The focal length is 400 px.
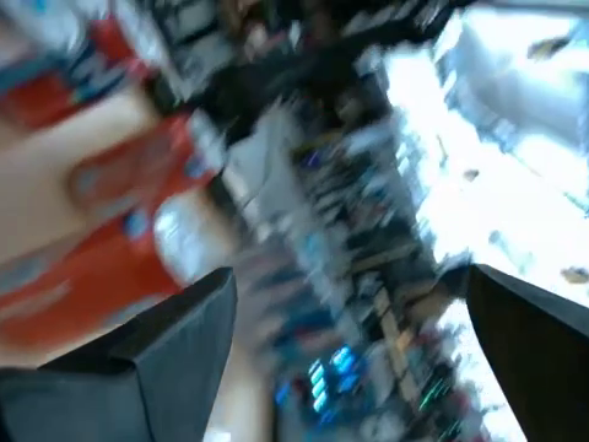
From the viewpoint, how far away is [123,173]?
1.096 ft

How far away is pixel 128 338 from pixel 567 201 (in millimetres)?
4442

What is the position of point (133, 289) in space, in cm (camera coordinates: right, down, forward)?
(-9.0, 3.8, 22.6)

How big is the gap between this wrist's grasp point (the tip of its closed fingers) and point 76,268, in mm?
179

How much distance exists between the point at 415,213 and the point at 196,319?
4666 mm

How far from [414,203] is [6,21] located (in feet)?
15.026

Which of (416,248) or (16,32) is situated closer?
(16,32)

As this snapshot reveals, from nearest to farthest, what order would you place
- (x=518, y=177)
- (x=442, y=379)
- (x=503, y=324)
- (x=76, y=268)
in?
1. (x=503, y=324)
2. (x=76, y=268)
3. (x=442, y=379)
4. (x=518, y=177)

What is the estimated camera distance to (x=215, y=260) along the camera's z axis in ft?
1.875

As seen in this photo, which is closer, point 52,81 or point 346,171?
point 52,81

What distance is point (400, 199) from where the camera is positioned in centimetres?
456.1

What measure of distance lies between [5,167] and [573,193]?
14.123ft

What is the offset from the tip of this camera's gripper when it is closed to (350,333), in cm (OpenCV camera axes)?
(6.7, 14.3, 46.4)

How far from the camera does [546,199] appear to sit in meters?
3.834

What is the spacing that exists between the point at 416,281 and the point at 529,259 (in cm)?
148.6

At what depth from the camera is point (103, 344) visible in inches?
2.60

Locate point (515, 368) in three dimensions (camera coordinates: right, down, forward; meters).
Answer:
(0.047, 0.032, 0.083)

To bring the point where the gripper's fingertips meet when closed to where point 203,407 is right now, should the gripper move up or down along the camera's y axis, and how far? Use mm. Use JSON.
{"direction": "down", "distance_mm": 21}

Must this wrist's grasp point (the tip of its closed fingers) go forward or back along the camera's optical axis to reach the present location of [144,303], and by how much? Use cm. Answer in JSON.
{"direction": "forward", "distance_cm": 12.4}

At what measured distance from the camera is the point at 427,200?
14.852 ft

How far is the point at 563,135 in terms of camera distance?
10.973 ft

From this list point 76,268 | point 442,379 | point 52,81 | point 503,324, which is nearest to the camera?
point 503,324

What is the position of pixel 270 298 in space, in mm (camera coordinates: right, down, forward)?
(-30, 98, 506)

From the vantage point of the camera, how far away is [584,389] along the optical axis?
0.065 metres

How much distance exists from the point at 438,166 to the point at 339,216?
1.266 m

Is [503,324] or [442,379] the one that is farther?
[442,379]

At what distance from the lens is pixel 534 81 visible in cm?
331.9
